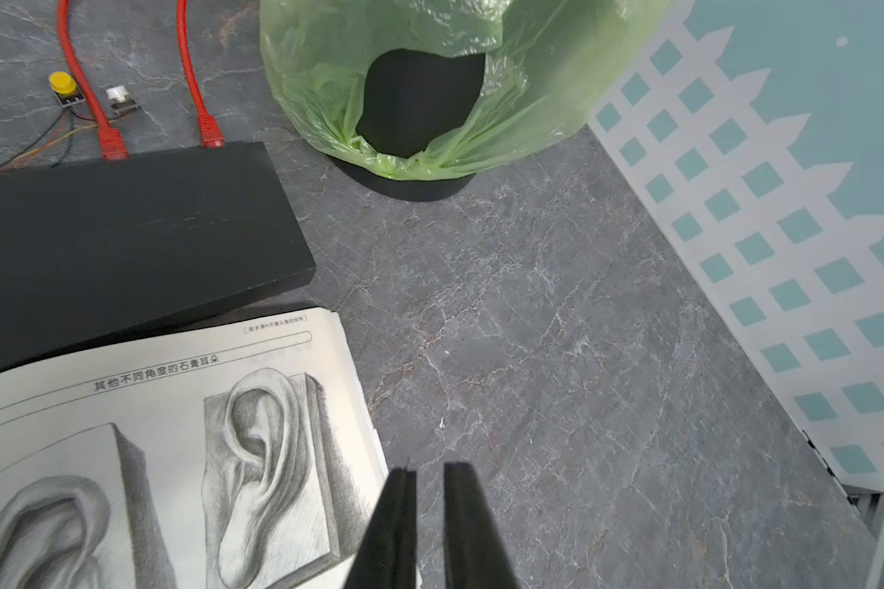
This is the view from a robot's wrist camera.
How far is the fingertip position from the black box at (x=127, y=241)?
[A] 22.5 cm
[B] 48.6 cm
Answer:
[A]
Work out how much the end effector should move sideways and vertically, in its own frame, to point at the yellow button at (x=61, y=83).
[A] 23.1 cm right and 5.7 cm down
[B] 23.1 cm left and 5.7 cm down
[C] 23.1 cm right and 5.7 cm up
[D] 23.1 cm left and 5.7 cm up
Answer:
[D]
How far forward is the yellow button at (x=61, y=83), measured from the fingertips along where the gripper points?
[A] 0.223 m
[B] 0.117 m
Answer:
[A]
